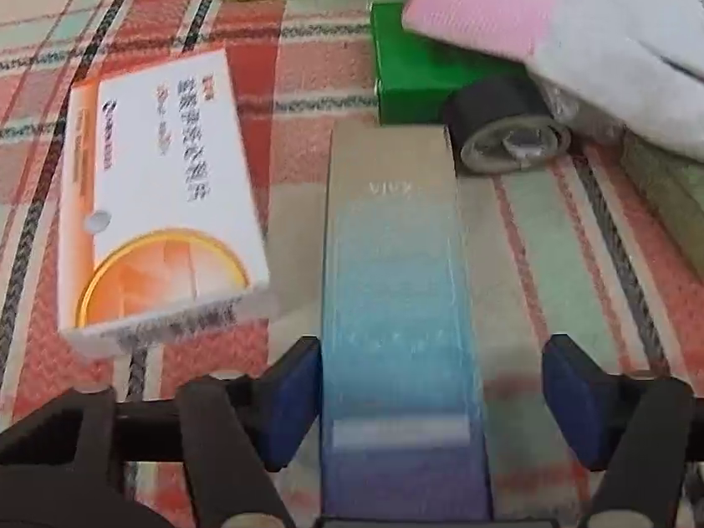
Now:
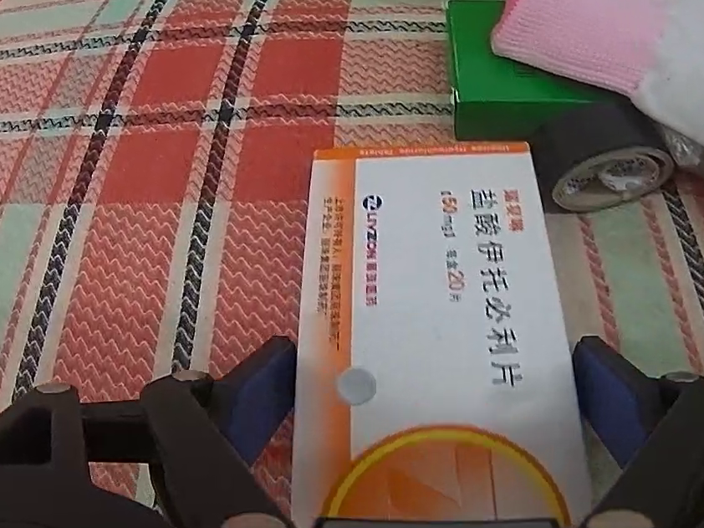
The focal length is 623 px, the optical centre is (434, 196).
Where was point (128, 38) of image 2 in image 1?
[80, 52]
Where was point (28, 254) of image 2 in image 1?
out of view
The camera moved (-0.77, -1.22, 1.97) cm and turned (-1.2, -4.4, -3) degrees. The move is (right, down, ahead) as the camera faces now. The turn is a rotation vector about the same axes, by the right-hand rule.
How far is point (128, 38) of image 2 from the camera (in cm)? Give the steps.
Match in image 1: (80, 52)
Lens distortion: too large to triangulate
Depth ≈ 24.6 cm
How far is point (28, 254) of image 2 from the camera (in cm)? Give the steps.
Match in image 1: out of view, so can't triangulate
Depth ≈ 17.6 cm
